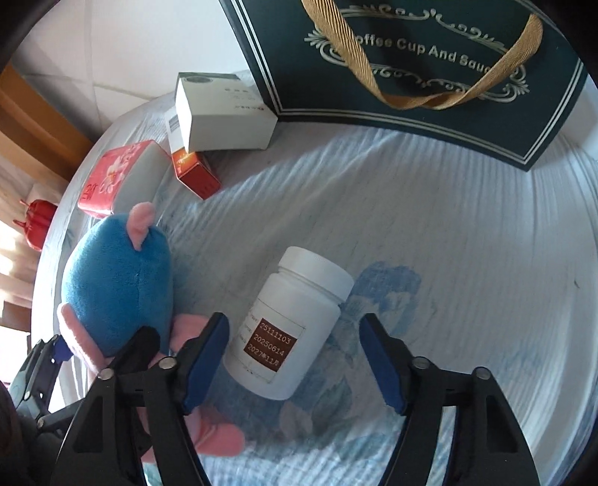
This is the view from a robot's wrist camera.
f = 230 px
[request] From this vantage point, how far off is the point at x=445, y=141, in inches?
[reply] The depth is 6.1 inches.
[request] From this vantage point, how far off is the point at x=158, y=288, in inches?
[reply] The depth is 4.8 inches.
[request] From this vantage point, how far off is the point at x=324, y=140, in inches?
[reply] The depth is 7.0 inches.
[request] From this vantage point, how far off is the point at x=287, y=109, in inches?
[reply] The depth is 7.0 inches.
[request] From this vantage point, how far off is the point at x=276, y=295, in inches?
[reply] The depth is 4.3 inches.
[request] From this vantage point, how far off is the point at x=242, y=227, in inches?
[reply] The depth is 6.7 inches.
